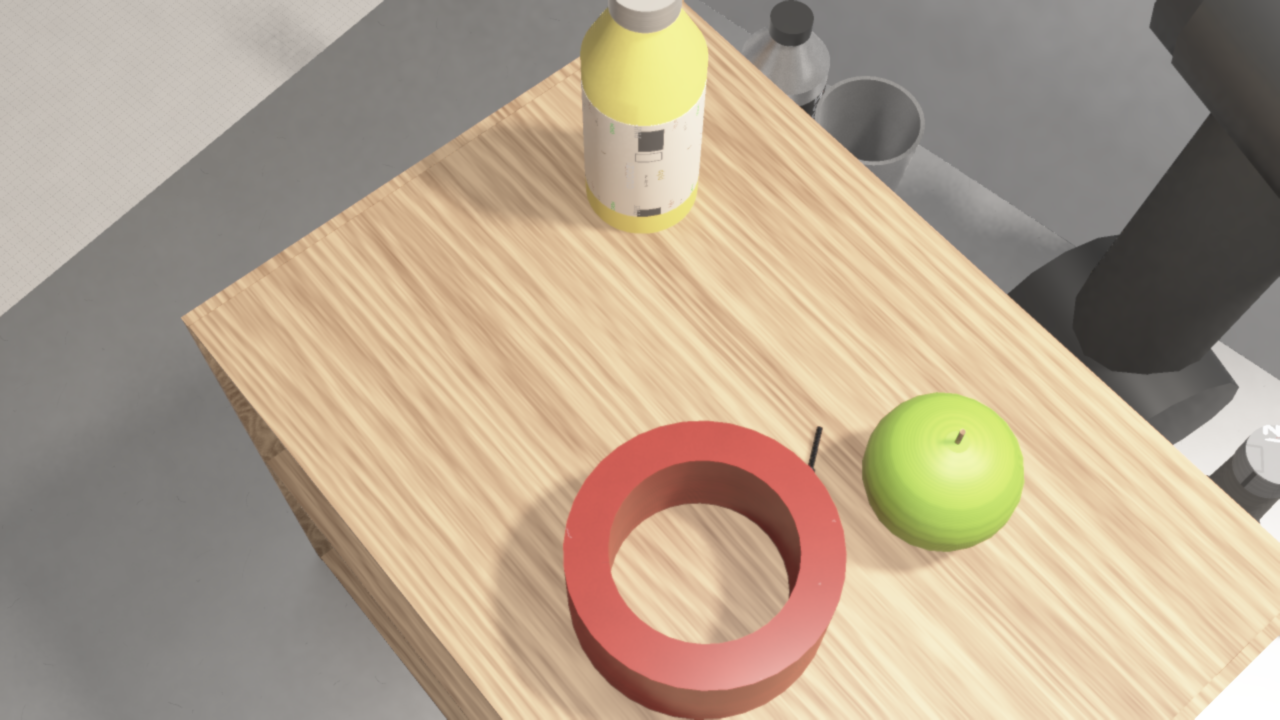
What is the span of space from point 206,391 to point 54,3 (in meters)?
1.31

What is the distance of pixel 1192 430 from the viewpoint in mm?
867

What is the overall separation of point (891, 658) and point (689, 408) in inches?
5.52

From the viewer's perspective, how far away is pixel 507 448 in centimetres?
63.1

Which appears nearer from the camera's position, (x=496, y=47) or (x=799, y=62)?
(x=799, y=62)

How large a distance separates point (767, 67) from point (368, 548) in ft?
1.71

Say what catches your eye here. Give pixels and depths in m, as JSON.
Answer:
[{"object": "bolt", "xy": [815, 447], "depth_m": 0.629}]

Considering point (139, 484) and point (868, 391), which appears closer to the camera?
point (868, 391)

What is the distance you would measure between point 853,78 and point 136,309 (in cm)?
54.0

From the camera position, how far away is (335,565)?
940 millimetres

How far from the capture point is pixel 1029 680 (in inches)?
23.06

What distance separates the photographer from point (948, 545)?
1.899 feet

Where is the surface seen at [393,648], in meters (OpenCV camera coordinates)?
(-0.158, 0.185, 0.915)

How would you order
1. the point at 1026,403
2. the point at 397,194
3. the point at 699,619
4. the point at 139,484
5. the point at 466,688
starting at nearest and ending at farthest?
the point at 699,619 → the point at 1026,403 → the point at 397,194 → the point at 466,688 → the point at 139,484

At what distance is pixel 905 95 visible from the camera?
0.99m

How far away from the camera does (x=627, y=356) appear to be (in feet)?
2.14

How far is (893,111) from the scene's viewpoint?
3.314 ft

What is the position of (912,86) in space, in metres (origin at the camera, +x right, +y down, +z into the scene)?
(0.234, -0.235, 1.223)
